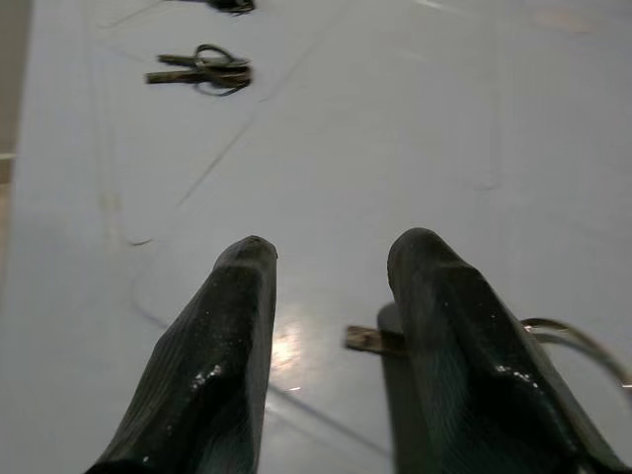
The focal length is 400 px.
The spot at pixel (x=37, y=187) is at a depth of 14 centimeters.
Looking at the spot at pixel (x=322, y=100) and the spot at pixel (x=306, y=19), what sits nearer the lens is the spot at pixel (x=322, y=100).
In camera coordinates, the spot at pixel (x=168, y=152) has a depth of 16 centimeters.
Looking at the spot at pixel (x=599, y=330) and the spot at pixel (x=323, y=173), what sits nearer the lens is the spot at pixel (x=599, y=330).
